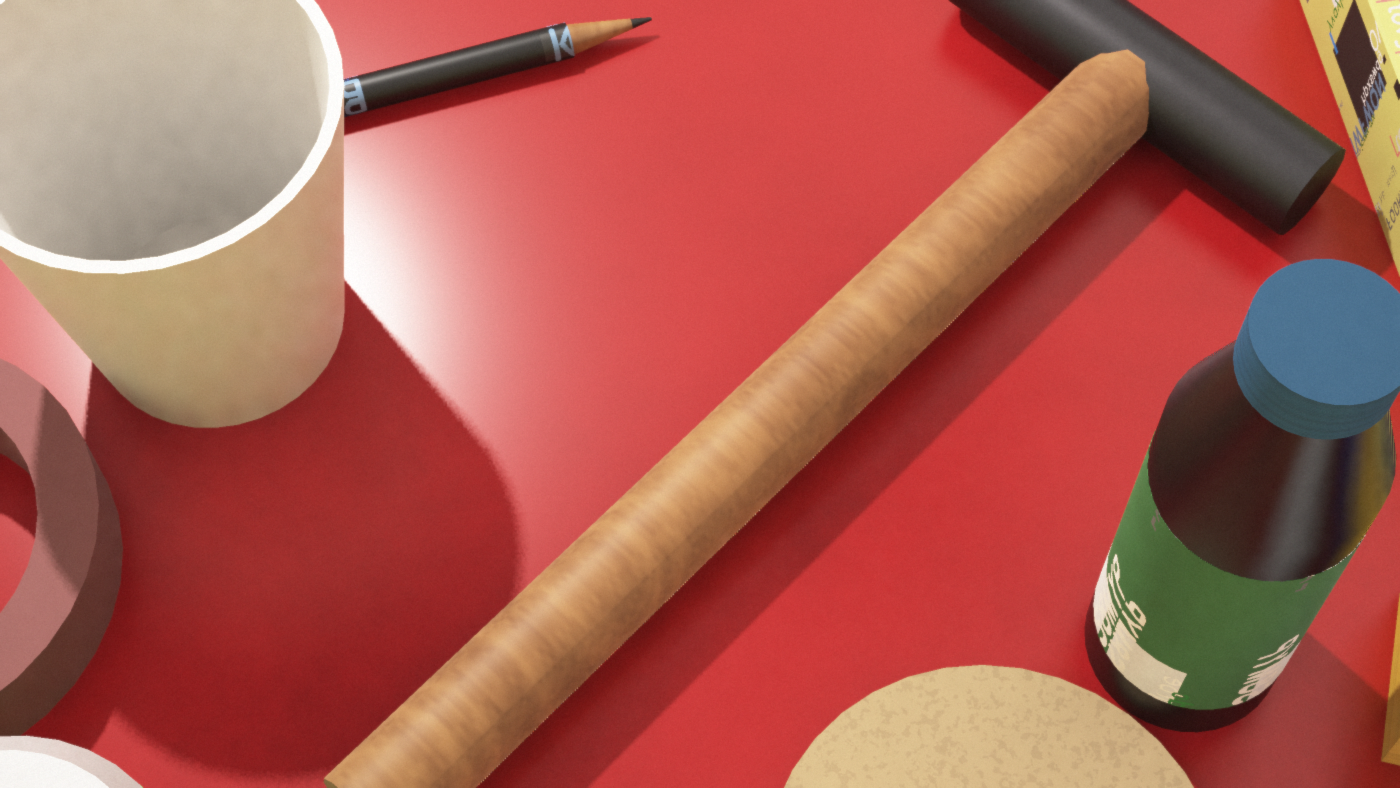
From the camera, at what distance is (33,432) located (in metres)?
0.522

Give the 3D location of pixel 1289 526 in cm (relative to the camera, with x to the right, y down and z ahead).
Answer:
(11.1, 2.5, 41.9)

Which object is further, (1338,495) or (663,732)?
(663,732)

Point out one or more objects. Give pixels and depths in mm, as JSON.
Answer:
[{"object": "pen", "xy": [477, 63], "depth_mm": 591}]

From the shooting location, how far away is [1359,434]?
1.329ft

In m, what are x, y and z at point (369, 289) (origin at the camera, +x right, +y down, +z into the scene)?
(-0.084, -0.027, 0.568)

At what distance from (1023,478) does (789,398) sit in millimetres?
63

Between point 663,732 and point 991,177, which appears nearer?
point 663,732

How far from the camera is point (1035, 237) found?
1.834 ft

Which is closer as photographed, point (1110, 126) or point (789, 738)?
point (789, 738)

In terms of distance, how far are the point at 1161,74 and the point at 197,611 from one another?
27.4cm

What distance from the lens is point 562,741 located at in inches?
20.11

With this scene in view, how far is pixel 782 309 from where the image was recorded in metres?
0.565

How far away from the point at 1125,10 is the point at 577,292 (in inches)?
6.28

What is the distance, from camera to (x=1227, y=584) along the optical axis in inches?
17.35

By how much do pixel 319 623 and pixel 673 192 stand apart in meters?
0.147

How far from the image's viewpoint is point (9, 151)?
1.677ft

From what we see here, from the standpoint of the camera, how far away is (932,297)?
1.772 feet
